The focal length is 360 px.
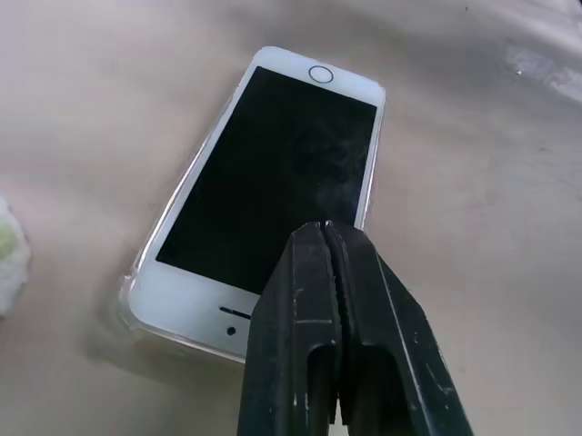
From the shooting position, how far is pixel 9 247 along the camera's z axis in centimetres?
8.6

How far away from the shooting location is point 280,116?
132 mm

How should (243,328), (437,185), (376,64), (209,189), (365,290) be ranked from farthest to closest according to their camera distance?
(376,64) > (437,185) > (209,189) > (243,328) > (365,290)

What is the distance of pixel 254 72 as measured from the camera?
0.144 meters

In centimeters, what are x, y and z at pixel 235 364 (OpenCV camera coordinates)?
(-1.4, 3.5, 8.6)

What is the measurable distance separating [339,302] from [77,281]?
7.0 centimetres

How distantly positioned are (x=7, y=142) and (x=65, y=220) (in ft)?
0.119

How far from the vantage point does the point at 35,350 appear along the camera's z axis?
81 mm

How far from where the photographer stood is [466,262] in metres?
0.118

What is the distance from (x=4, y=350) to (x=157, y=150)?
6.9 cm

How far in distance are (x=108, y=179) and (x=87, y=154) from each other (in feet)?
0.042

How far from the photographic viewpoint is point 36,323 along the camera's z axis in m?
0.084

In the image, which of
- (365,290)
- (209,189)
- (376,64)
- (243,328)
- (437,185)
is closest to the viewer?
(365,290)

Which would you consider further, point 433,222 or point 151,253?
point 433,222

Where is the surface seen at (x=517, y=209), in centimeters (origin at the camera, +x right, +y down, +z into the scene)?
(8.7, -0.4, 13.7)

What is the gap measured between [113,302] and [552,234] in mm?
149

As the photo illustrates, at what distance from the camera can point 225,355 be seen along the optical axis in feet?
0.277

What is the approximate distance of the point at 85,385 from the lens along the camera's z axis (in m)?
0.079

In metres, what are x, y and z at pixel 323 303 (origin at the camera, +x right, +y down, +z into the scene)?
(0.006, 0.015, 0.063)

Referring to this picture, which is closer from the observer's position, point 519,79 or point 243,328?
point 243,328

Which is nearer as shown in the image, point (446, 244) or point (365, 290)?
point (365, 290)

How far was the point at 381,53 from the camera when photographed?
18.2 cm
